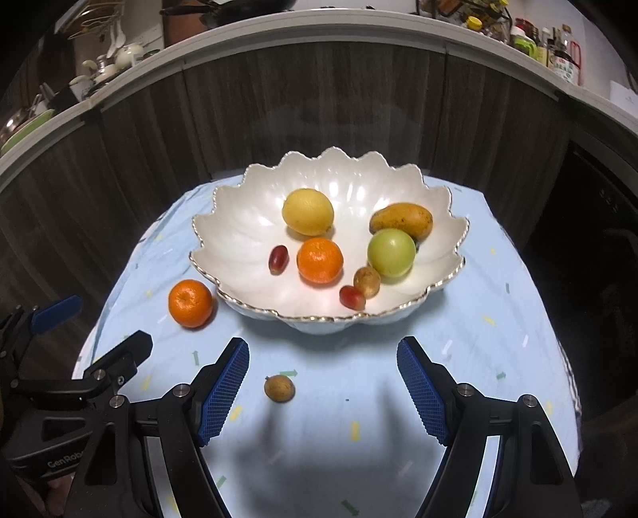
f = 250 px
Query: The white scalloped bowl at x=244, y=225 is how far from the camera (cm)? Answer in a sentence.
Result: The camera is separated from the white scalloped bowl at x=244, y=225 by 29.3 cm.
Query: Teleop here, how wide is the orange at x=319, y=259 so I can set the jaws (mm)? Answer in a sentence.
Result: The breadth of the orange at x=319, y=259 is about 45 mm.
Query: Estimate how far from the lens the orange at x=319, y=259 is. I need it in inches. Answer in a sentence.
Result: Seen from the camera, the orange at x=319, y=259 lies at a depth of 9.0 in.
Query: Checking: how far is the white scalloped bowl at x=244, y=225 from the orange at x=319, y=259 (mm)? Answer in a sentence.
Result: The straight-line distance between the white scalloped bowl at x=244, y=225 and the orange at x=319, y=259 is 125 mm.
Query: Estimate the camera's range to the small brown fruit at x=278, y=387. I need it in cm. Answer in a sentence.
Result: In camera coordinates, the small brown fruit at x=278, y=387 has a depth of 16.9 cm.
